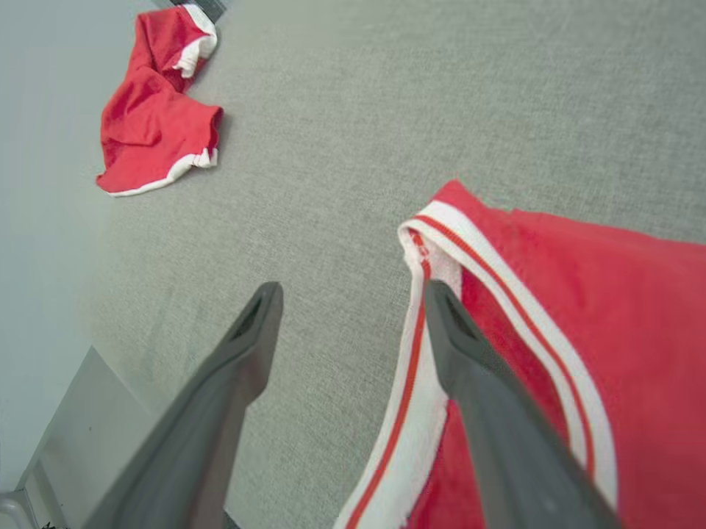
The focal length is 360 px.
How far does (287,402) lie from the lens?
220 millimetres

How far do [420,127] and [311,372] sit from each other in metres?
0.163

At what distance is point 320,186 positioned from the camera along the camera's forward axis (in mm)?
250

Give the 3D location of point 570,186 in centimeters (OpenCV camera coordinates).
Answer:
(10.1, -3.6, 17.1)

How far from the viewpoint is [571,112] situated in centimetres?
18.2

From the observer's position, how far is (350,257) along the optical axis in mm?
219

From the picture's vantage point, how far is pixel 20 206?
26.35 inches

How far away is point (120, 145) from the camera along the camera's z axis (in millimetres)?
419

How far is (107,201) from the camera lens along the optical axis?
0.446 m

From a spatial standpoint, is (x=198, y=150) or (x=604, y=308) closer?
(x=604, y=308)

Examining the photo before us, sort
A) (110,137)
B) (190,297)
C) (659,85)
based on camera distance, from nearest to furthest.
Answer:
(659,85)
(190,297)
(110,137)

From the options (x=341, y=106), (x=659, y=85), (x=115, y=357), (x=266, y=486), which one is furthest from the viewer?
(x=115, y=357)

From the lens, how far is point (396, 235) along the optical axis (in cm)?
20.7

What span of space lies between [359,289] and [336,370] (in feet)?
0.158

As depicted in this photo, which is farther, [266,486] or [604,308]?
[266,486]

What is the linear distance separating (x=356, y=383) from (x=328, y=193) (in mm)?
123

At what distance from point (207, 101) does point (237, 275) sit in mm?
228

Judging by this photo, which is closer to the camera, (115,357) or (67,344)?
(115,357)

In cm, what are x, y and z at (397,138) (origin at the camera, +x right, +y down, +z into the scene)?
(2.8, -8.0, 23.0)

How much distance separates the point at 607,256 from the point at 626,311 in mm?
19

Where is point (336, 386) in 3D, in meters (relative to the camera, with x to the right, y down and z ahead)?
(-0.010, 0.068, 0.203)

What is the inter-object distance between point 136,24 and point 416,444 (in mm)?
549

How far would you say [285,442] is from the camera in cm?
21.5
